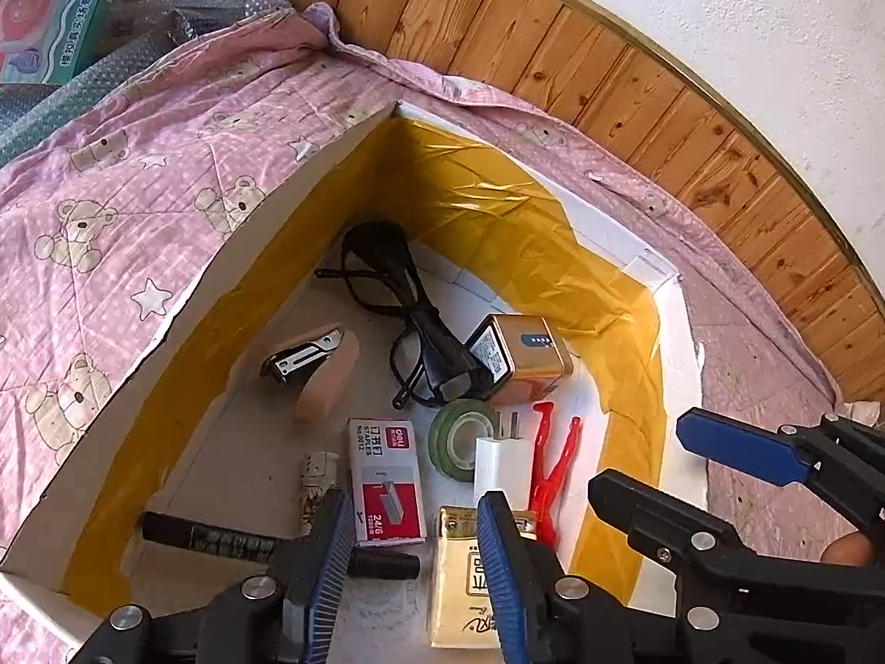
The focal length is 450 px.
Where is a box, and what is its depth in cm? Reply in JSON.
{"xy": [382, 453], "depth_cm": 23.7}
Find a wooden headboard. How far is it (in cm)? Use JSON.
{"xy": [642, 88], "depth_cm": 41.7}
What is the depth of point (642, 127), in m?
0.460
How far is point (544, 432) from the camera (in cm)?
28.6
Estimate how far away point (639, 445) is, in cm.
23.0
